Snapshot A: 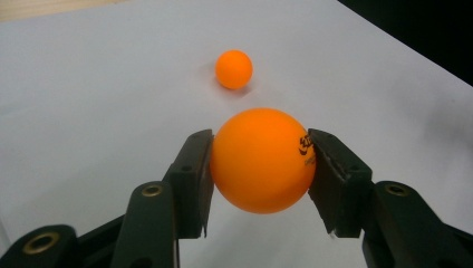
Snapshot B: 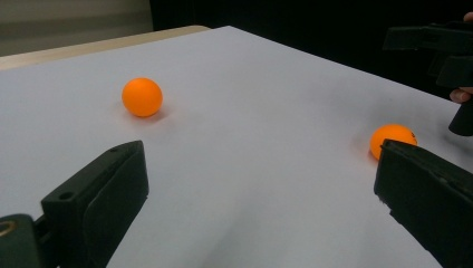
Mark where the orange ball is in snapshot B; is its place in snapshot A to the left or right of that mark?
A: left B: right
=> B: right
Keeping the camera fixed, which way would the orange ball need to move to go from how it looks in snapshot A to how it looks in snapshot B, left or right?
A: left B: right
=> A: left
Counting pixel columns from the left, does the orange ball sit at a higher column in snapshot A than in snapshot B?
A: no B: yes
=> B: yes
